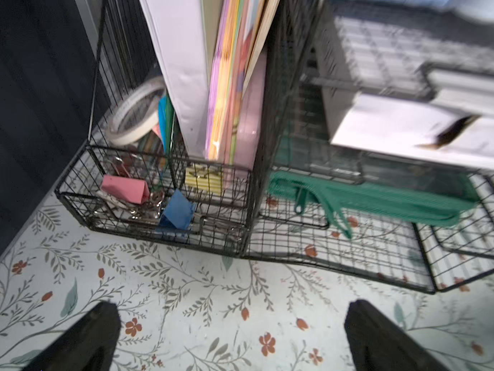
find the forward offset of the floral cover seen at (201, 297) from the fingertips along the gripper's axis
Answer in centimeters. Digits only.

10.8

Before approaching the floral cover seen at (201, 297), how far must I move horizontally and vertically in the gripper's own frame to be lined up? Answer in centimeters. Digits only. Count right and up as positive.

-2.8, -13.0

